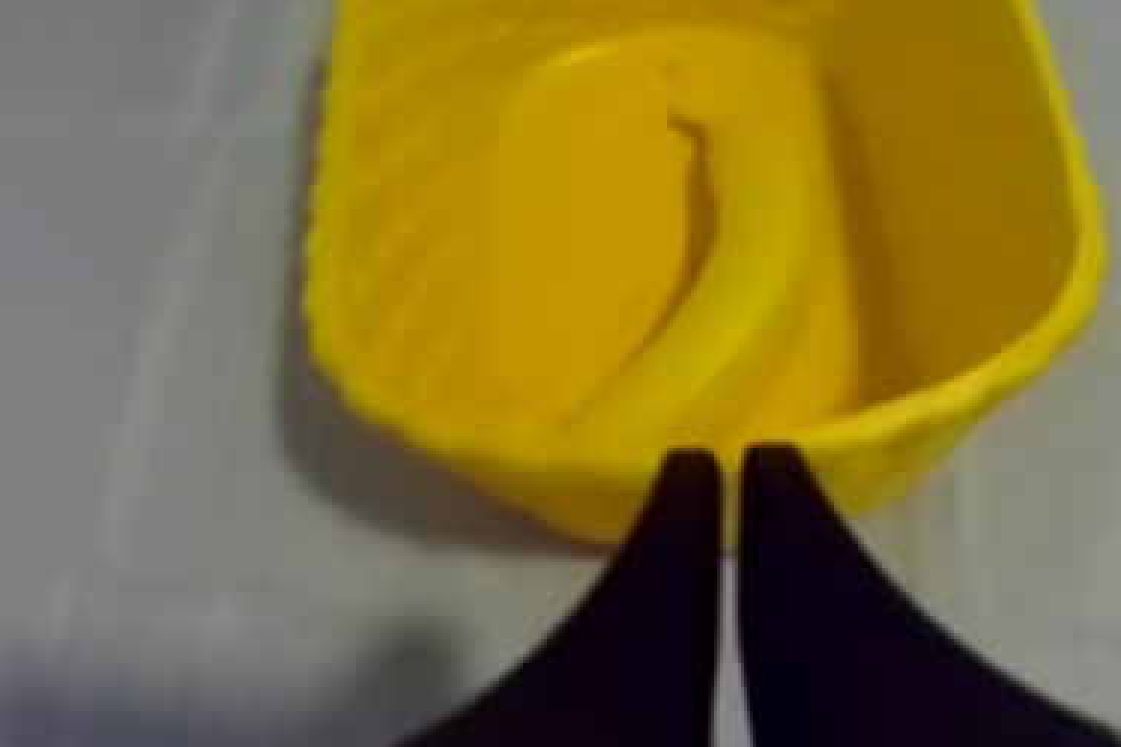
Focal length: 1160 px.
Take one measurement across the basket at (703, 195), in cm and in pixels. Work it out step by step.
Real size: about 18.9 cm
Opposite edges: (312, 198), (1066, 106)
Size in the image = sqrt((1066 - 312)^2 + (198 - 106)^2) = 760 px
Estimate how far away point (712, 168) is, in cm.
40.7
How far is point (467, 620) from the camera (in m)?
0.331
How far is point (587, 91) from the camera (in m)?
0.424
